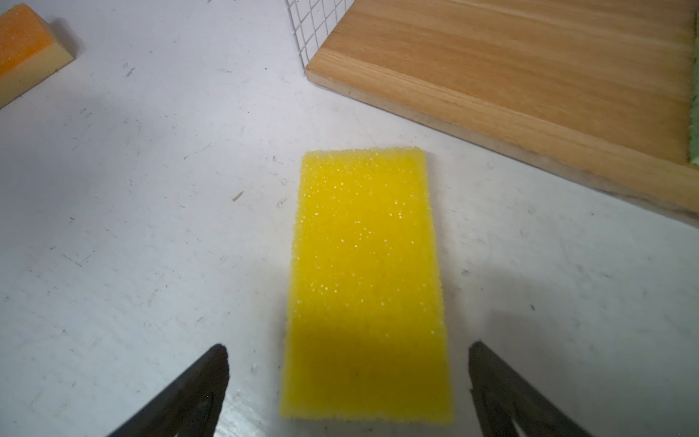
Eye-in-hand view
In this image, the pale brown board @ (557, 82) sits on the gripper's right.
From the end effector fingertips to the yellow sponge @ (365, 349) it is 1.3 centimetres.
The pale brown board lies at roughly 14.2 centimetres from the camera.
For the jaws to point directly at the pale brown board, the camera frame direction is up.
